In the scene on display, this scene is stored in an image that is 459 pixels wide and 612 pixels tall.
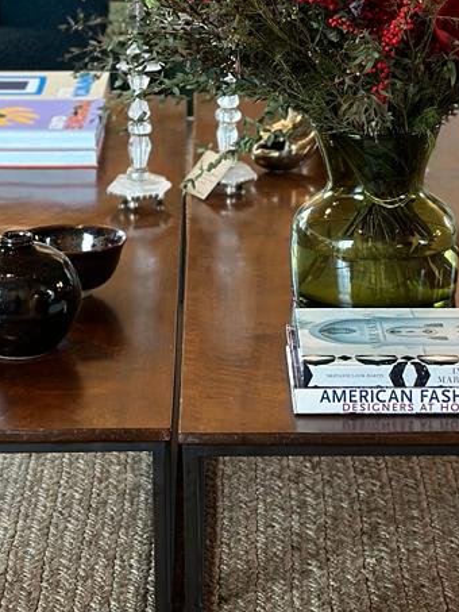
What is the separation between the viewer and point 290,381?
6.40 feet

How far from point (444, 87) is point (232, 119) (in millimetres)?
847

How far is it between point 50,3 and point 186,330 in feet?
6.93

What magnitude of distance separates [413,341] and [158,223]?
0.74m

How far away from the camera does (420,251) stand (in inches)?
80.9

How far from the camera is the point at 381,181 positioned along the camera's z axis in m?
2.03

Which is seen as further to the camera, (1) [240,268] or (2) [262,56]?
(1) [240,268]

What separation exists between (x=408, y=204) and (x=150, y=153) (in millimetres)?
892

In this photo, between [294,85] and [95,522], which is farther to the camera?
[95,522]

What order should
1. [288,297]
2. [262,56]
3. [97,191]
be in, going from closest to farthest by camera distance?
[262,56] → [288,297] → [97,191]

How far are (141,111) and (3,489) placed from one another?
2.08ft

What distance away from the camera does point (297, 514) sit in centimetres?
250

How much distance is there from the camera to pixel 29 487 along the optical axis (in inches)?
102

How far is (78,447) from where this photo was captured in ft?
6.19

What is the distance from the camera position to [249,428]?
1.87m

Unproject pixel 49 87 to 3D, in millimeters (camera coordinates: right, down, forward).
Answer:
(-349, -423, 3150)

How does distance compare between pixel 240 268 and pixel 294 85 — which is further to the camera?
pixel 240 268

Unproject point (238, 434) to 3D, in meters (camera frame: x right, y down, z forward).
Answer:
(0.01, 0.14, 1.86)

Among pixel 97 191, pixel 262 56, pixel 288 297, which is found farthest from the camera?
pixel 97 191

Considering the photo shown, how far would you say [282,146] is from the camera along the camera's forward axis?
280 cm

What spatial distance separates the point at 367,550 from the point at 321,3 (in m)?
0.90

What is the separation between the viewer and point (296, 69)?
6.30 feet

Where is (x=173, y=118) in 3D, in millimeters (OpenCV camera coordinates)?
(-109, -367, 3198)
